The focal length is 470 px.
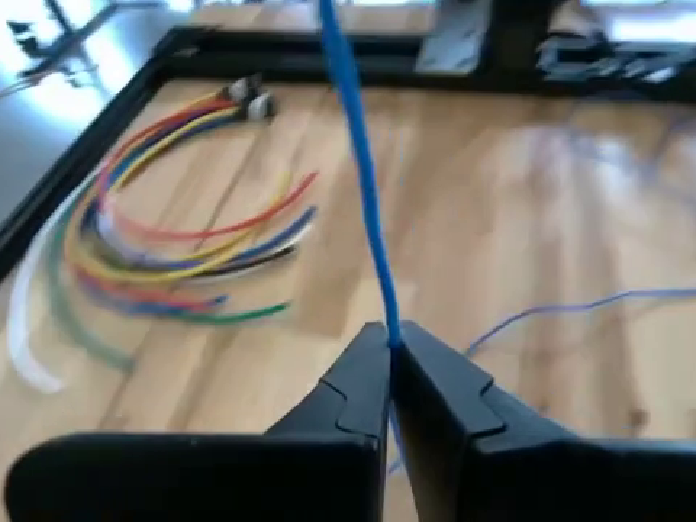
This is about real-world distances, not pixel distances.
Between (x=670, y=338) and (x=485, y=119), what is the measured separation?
0.231 metres

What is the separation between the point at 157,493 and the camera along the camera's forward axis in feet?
0.115

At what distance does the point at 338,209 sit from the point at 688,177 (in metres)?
0.262

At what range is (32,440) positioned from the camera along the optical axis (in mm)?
275

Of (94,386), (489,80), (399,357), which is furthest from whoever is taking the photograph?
(489,80)

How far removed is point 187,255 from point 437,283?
0.183 meters

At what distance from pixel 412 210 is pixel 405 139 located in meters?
0.085

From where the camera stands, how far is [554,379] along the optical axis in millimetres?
271

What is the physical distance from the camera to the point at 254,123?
449 millimetres

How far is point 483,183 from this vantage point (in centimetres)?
37.1

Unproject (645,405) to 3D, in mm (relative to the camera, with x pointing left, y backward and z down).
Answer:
(-162, -257, 79)

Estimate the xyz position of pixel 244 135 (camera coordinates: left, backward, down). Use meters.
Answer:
(0.098, -0.439, -0.118)

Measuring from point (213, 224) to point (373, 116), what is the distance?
0.180 m

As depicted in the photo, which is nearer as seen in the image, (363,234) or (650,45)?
(363,234)

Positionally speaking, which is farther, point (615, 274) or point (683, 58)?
point (683, 58)

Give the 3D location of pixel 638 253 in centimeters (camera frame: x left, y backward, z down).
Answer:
(-19.5, -31.8, -0.5)

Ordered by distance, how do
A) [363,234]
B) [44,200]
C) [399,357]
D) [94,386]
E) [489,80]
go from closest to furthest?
[399,357]
[94,386]
[363,234]
[44,200]
[489,80]

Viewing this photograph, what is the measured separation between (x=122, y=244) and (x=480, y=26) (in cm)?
38.9

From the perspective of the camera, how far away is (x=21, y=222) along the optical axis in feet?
1.210

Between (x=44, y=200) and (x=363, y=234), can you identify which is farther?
(x=44, y=200)

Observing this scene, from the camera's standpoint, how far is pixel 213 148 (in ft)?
1.412

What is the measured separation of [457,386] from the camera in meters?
0.070

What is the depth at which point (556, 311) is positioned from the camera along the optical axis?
297 millimetres
